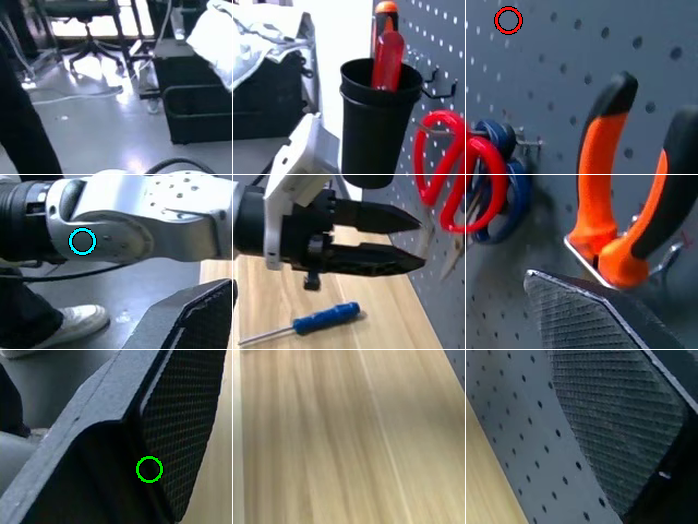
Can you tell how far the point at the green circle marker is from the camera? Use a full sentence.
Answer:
In camera coordinates, the point at the green circle marker has a depth of 2.5 inches.
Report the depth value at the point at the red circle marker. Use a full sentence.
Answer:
The point at the red circle marker has a depth from the camera of 11.5 inches.
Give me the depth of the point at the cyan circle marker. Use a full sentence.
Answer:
From the viewpoint of this photo, the point at the cyan circle marker is 12.4 inches away.
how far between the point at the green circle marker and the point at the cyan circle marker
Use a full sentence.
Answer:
The point at the green circle marker and the point at the cyan circle marker are 11.9 inches apart.
